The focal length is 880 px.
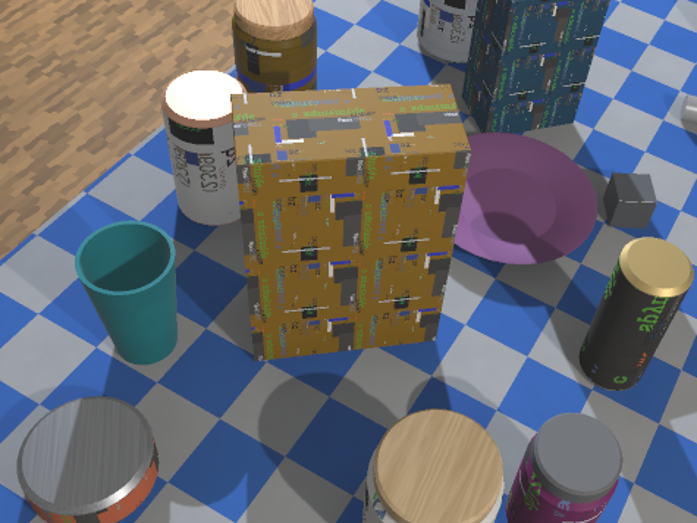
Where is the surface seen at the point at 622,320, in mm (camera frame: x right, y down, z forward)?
(196, 43, 616)

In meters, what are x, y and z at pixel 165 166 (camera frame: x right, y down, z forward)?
(-0.164, -0.086, 0.821)

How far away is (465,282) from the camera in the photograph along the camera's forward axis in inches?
29.44

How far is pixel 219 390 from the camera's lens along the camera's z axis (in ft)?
2.229

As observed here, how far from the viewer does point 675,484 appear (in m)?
0.636

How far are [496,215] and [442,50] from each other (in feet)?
0.726

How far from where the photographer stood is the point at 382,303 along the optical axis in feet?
2.159

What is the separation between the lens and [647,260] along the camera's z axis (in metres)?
0.595

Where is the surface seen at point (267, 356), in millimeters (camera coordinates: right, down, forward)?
(-61, 72, 692)

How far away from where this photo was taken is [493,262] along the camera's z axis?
30.03 inches

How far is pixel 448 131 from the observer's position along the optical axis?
21.73 inches

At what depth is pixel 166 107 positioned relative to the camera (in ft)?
2.274

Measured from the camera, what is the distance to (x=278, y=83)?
31.35 inches
